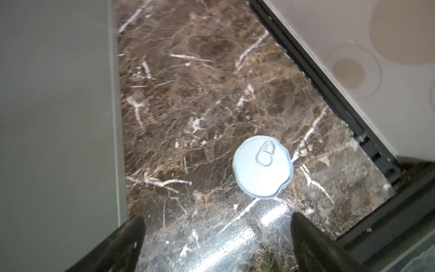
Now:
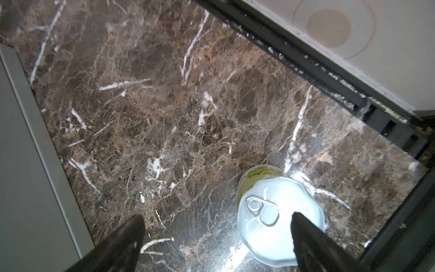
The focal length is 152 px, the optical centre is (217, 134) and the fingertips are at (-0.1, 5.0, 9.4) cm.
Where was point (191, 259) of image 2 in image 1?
[200, 204]
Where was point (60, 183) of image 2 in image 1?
[118, 111]
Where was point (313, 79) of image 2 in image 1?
[329, 104]
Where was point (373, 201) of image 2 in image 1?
[352, 203]
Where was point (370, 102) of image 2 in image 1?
[366, 134]
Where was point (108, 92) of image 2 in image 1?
[177, 59]
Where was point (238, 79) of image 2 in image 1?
[276, 83]
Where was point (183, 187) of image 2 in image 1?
[211, 147]
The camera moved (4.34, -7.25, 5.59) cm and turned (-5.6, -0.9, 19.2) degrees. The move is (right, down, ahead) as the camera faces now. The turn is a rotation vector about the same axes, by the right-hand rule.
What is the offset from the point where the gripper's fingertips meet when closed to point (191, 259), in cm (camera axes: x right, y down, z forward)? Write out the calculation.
In image 1: (200, 204)
Lens distortion: small
Corrected for the turn = (200, 204) rotated by (5.6, 0.9, -19.2) degrees = (224, 188)
Parallax in y = 188 - 259 = -71 px
Pixels from centre = 188 - 134 = 54 px
Depth = (focal length × move down - pixels from centre × move ahead) / parallax = (152 × (-7.25) - 54 × 5.59) / (-71) = (-1102 - 301.86) / (-71) = -1403.86 / (-71) = 19.8 cm
Right of the camera ≈ -3.4 cm
Down from the camera ≈ 15.2 cm
Offset = (right, down, depth) - fingertips = (-3.4, 15.2, 19.8) - (-0.1, 5.0, 9.4) = (-3.3, 10.2, 10.4) cm
Would closing now pinch that exact spot? no
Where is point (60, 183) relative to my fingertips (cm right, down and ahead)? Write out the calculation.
In image 1: (118, 111)
Lens distortion: small
Corrected for the turn = (118, 111) rotated by (5.6, 0.9, -19.2) degrees = (116, 130)
Parallax in x = 116 - 60 = 56 px
Pixels from centre = 116 - 217 = -101 px
Depth = (focal length × move right - pixels from centre × move ahead) / parallax = (152 × 4.34 - (-101) × 5.59) / 56 = (659.68 - (-564.59)) / 56 = 1224.27 / 56 = 21.9 cm
Right of the camera ≈ -22.7 cm
Down from the camera ≈ 6.5 cm
Offset = (right, down, depth) - fingertips = (-22.7, 6.5, 21.9) - (-0.1, 5.0, 9.4) = (-22.6, 1.5, 12.5) cm
Would closing now pinch that exact spot? no
